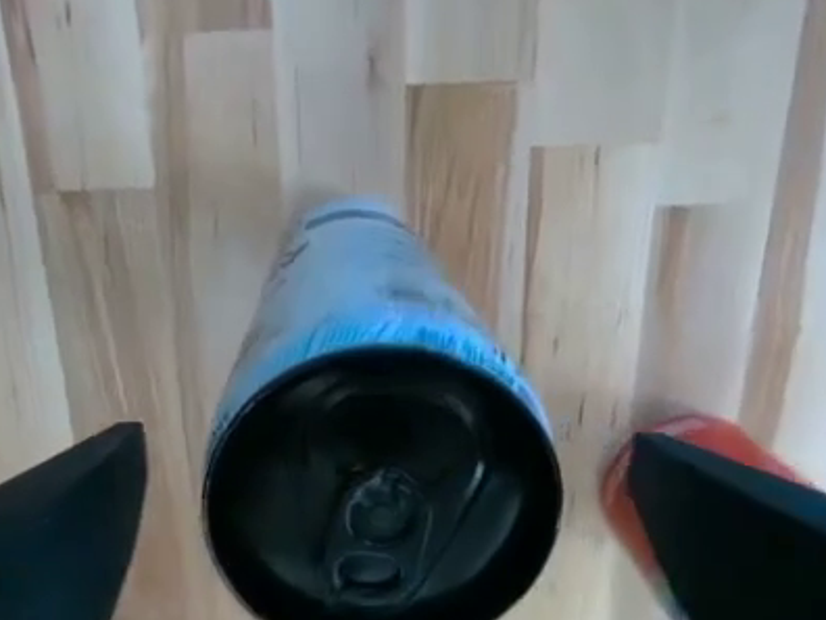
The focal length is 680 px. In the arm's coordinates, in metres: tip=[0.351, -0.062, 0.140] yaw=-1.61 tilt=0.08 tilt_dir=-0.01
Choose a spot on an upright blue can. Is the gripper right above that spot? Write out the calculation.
Upright blue can: pixel (378, 435)
Where the gripper would land: (403, 456)
Error right in the picture ~ -0.005 m
Error up in the picture ~ 0.007 m
Picture right, in the arm's axes = (cos(yaw), sin(yaw)) = (cos(-1.61), sin(-1.61)) = (-0.039, -0.999)
Picture up, in the arm's axes = (-sin(yaw), cos(yaw)) = (0.999, -0.039)
Move = error right * picture right + error up * picture up = -0.005 * (-0.039, -0.999) + 0.007 * (0.999, -0.039) = (0.007, 0.005) m
Target = tip + move = (0.351, -0.062) + (0.007, 0.005) = (0.358, -0.057) m
Length of the move = sqrt(0.007**2 + 0.005**2) = 0.009 m
Lined up (within 0.02 m)? 0.009 < 0.02, so yes
